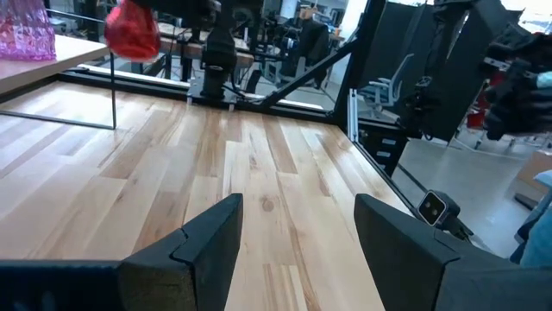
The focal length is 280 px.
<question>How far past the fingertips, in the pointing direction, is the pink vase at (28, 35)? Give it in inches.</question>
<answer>8.4 in along the approach axis.</answer>
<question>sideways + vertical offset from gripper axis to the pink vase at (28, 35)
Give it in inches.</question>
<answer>Go 10.6 in to the left and 3.0 in up.</answer>
